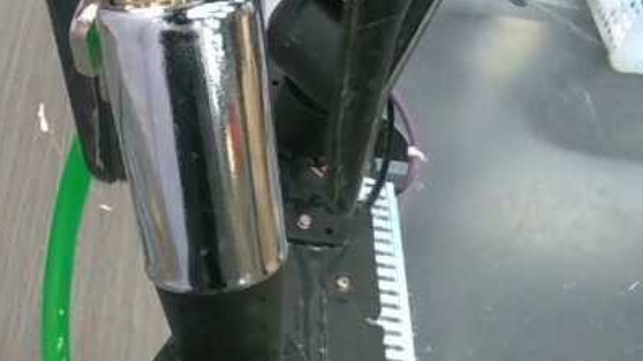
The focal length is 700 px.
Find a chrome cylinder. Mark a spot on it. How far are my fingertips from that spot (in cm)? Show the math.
Where the fingertips would meet: at (224, 344), depth ≈ 14.9 cm
Chrome cylinder: at (185, 57), depth ≈ 8.4 cm
Ahead = object depth - fingertip depth = 8.4 - 14.9 = -6.5 cm
Right of the fingertips ≈ -0.3 cm
Down from the fingertips ≈ -4.2 cm
Total distance = √(ahead² + right² + down²) = √((-6.5)² + (-0.3)² + (-4.2)²) = 7.7 cm
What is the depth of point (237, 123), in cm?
9.0
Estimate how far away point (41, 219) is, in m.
0.48
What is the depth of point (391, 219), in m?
0.56
